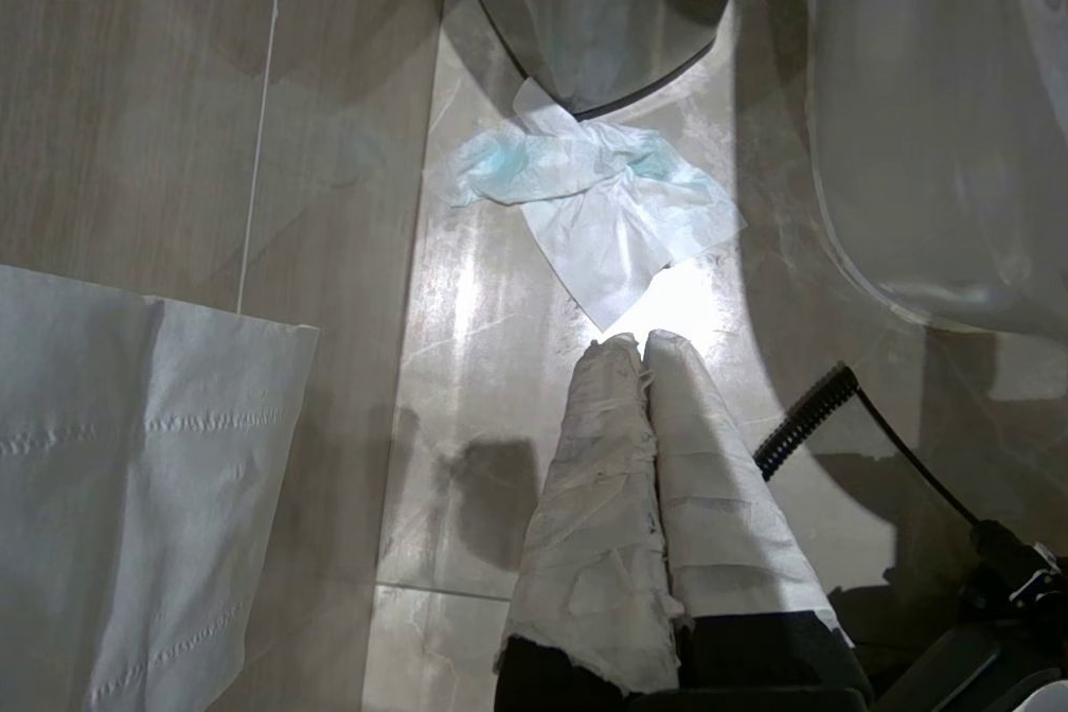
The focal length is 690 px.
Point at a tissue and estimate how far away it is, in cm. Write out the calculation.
Pixel: (627, 210)
Endpoints: (543, 253), (645, 129)
Size in the image = √((645 − 543)² + (253 − 129)²) = 161 px
True size ≈ 14.1 cm
Distance = focal length × true size / size in the image = 690 × 14.1 / 161 = 60.4 cm
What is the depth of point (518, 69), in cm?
60.4
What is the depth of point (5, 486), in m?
0.097
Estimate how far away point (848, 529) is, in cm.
61.5
